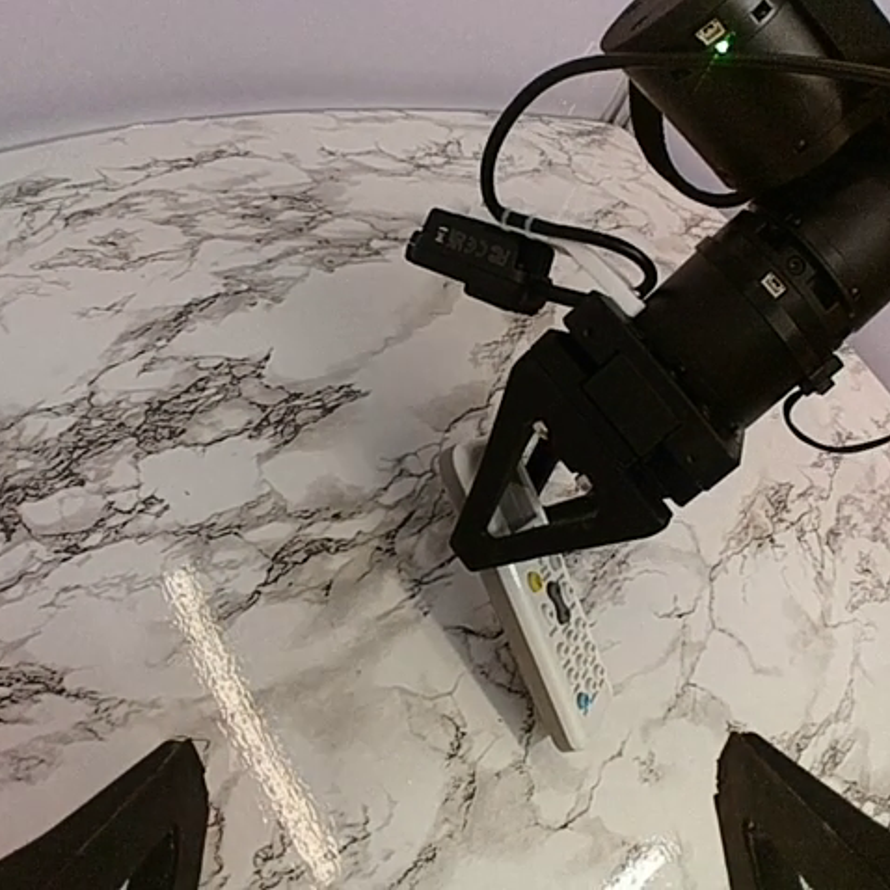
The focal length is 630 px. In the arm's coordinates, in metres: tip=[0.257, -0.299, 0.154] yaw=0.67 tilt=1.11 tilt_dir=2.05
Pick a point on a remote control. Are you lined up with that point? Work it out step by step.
Remote control: pixel (531, 593)
Going straight down, the gripper lands at: (328, 829)
Gap right in the picture ~ 0.063 m
Gap up in the picture ~ 0.086 m
Picture right, in the arm's axes = (cos(yaw), sin(yaw)) = (cos(0.67), sin(0.67)) = (0.784, 0.621)
Picture up, in the arm's axes = (-sin(yaw), cos(yaw)) = (-0.621, 0.784)
Move = gap right * picture right + gap up * picture up = 0.063 * (0.784, 0.621) + 0.086 * (-0.621, 0.784) = (-0.004, 0.107) m
Target = tip + move = (0.257, -0.299) + (-0.004, 0.107) = (0.253, -0.192) m
Length of the move = sqrt((-0.004)**2 + 0.107**2) = 0.107 m
Lined up (within 0.02 m)? 0.107 >= 0.02, so no
